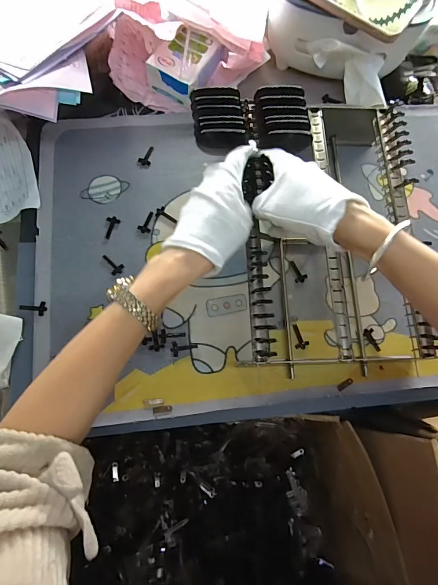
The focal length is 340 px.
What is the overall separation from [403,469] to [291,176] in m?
0.341

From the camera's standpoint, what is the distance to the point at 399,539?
385 millimetres

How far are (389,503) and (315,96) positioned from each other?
55.1cm

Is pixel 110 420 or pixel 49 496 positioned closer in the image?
pixel 49 496

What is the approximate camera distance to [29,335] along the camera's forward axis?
15.04 inches

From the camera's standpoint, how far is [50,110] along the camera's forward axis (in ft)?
1.185

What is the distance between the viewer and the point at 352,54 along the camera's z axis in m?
0.452

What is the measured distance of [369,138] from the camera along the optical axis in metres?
0.462

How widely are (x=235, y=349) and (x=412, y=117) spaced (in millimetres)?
424

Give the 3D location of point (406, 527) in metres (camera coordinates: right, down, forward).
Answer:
(0.209, 0.260, 0.381)

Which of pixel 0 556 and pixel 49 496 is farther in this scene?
pixel 49 496

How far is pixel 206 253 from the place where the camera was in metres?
0.301

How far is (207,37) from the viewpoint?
462 mm

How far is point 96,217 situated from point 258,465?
1.259ft

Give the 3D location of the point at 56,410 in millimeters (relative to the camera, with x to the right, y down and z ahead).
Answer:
(-122, 88, 256)

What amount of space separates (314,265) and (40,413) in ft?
1.071

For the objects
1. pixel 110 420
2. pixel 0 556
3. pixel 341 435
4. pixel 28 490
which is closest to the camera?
pixel 0 556

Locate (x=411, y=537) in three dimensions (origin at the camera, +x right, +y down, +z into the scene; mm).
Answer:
(212, 268, 376)

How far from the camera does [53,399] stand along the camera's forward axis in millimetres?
256

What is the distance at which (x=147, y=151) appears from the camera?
17.82 inches

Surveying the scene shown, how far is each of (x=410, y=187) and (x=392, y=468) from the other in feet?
1.156

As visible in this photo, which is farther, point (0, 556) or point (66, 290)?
point (66, 290)

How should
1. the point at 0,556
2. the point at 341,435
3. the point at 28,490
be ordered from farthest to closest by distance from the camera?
the point at 341,435 → the point at 28,490 → the point at 0,556
